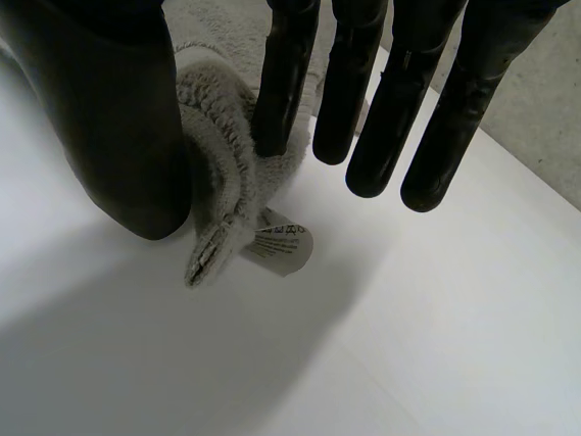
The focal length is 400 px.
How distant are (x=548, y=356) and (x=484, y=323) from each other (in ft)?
0.168

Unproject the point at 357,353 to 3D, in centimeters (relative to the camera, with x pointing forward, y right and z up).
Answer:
(16.7, 2.8, -5.7)

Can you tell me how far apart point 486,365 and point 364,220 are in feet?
0.323

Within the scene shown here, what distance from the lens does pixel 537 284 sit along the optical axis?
29.4 cm

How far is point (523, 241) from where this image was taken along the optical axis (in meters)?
0.352

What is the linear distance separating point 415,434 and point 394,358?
1.20 inches

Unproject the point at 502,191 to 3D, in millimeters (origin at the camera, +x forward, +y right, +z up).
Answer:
(451, 241, 30)

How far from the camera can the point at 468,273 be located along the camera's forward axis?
24.9 cm

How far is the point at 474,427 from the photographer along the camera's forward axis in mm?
171

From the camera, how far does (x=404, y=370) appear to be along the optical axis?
0.173 m

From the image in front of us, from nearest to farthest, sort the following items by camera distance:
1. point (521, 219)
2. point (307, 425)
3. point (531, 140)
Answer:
point (307, 425) → point (521, 219) → point (531, 140)

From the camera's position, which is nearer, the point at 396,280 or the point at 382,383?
the point at 382,383

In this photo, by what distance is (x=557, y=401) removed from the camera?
21.1 cm

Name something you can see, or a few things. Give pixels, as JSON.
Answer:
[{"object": "towel", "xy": [221, 149]}, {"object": "small white label", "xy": [281, 246]}]

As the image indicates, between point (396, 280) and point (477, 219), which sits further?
point (477, 219)

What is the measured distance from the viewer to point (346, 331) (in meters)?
0.172

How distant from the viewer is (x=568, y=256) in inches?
15.19

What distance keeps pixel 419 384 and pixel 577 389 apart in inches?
5.00
